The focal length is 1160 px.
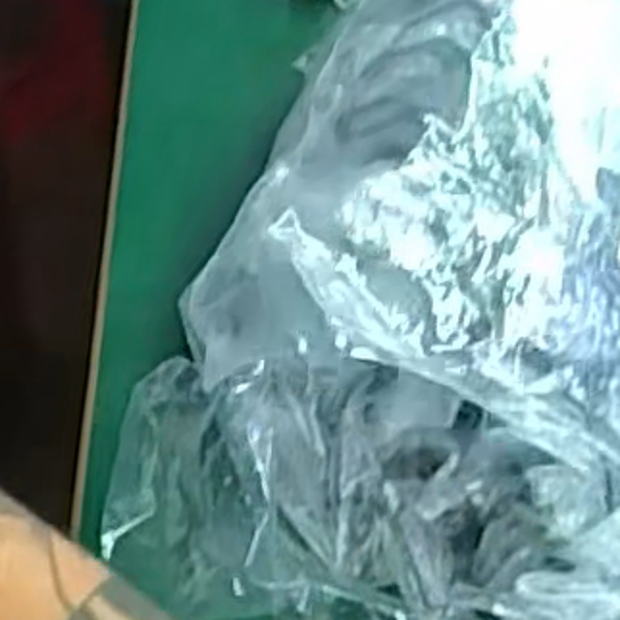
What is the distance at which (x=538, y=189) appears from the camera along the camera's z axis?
13.95 inches

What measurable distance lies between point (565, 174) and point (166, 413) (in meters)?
0.163

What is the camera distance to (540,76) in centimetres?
37.2

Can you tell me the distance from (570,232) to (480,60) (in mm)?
62

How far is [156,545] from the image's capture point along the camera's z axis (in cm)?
40.1

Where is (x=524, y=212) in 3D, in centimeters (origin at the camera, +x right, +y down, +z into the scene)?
(6.3, -2.9, 34.9)

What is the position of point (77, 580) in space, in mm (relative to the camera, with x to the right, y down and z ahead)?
(-60, 70, 303)

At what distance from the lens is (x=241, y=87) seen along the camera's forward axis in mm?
588

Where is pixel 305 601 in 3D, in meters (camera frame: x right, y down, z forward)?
(-0.002, 0.091, 0.372)

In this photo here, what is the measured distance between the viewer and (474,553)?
0.397 meters

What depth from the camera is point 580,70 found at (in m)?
0.379

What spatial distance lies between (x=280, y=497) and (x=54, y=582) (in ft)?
0.390

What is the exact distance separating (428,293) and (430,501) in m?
0.097

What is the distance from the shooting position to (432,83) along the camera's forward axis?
1.229ft

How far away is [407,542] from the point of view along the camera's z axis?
402 millimetres

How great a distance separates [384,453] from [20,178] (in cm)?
67.9

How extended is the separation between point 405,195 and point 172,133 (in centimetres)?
29.3

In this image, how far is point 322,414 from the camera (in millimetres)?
400
